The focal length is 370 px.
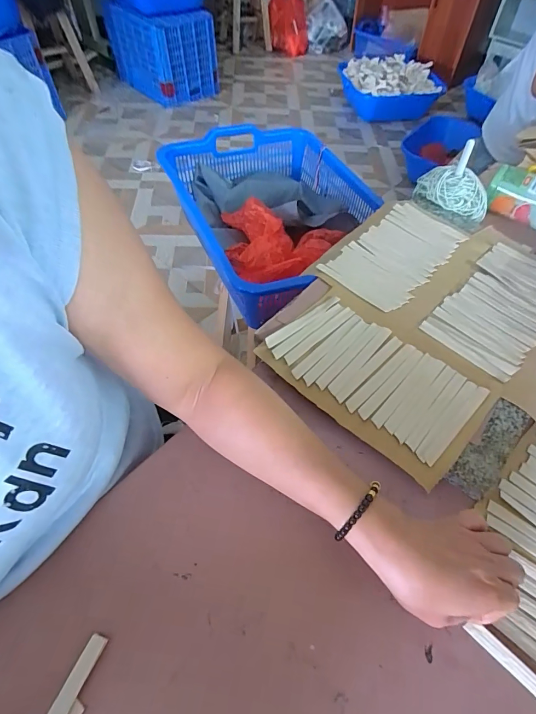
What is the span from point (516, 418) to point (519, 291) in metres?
0.202

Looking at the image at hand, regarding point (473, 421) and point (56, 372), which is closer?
point (56, 372)

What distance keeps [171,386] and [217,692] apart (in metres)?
0.237

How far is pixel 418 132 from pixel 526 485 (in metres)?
2.202

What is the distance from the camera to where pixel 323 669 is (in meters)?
0.269

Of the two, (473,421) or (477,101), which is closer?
(473,421)

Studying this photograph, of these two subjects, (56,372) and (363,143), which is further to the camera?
(363,143)

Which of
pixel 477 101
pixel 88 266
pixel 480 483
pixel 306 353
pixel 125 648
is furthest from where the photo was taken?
pixel 477 101

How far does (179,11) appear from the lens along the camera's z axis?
208.3cm

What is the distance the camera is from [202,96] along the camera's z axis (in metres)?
2.367

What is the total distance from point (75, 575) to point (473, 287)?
549 mm

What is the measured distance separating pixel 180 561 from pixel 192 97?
8.779 feet

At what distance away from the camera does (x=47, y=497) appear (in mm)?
256

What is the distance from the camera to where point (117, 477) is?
37.1cm

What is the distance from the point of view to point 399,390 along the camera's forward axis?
1.293ft

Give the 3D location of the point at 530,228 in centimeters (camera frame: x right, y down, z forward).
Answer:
(44.2, -21.0, 61.5)

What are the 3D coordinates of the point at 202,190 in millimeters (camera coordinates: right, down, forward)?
(-152, -394, 958)

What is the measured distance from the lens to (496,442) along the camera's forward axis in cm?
36.2

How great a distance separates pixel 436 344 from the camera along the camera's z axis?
43.1 cm

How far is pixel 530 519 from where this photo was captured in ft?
1.103

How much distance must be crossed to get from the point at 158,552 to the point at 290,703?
15.9 centimetres

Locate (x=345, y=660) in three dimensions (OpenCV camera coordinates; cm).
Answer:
(6.3, 24.6, 27.3)

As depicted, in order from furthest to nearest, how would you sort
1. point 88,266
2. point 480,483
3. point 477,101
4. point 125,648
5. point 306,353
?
point 477,101
point 306,353
point 480,483
point 125,648
point 88,266
